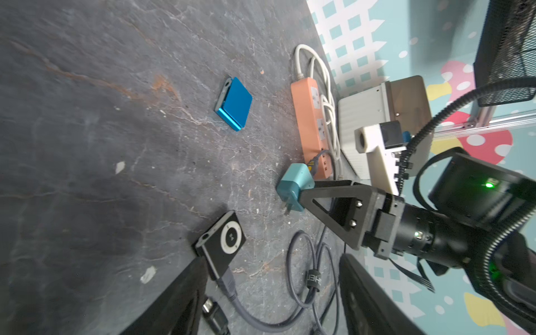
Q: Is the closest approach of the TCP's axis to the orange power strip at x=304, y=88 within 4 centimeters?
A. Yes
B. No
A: B.
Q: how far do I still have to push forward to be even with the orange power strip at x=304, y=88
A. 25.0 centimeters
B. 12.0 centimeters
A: A.
